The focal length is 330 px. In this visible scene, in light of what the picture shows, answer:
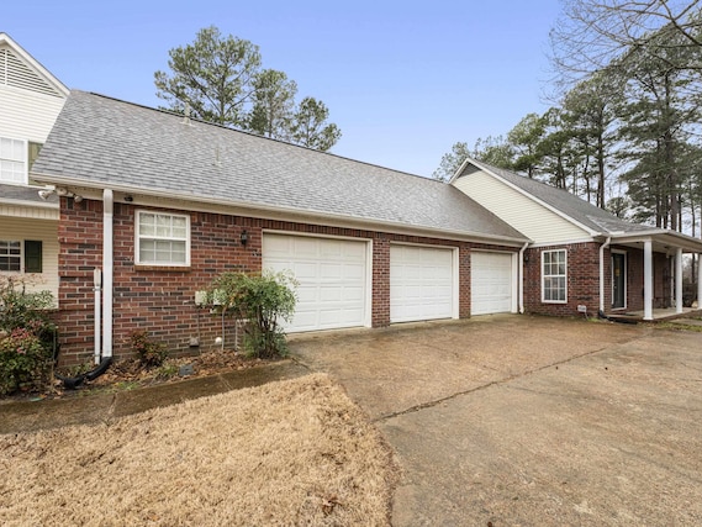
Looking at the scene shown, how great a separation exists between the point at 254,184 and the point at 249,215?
101 cm

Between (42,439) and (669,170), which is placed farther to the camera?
(669,170)

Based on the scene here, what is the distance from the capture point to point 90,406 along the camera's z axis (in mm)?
3402

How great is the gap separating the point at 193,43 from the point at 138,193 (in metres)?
17.0

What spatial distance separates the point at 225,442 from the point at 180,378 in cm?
210

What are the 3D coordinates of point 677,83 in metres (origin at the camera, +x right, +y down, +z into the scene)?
(6.26, -3.45, 6.34)

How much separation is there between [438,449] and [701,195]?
23215 millimetres

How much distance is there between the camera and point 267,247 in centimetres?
659

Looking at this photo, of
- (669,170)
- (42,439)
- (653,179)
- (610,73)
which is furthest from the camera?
(653,179)

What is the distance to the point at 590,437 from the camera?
112 inches

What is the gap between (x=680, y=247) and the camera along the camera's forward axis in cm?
1147

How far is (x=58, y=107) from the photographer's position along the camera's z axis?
31.5 ft

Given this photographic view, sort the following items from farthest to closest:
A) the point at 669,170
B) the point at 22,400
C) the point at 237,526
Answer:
the point at 669,170, the point at 22,400, the point at 237,526

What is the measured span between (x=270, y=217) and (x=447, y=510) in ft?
17.9

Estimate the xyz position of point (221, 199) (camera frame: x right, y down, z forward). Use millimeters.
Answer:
(-2234, -1110, 5694)

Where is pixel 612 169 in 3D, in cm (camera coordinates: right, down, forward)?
(1649, -593, 2087)

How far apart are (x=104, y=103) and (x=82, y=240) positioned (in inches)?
195

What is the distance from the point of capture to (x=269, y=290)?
5119 mm

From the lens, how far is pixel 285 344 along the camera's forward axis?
19.1ft

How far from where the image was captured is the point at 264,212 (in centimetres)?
632

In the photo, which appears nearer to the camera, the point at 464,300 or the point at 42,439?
the point at 42,439

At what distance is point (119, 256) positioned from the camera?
16.5 feet
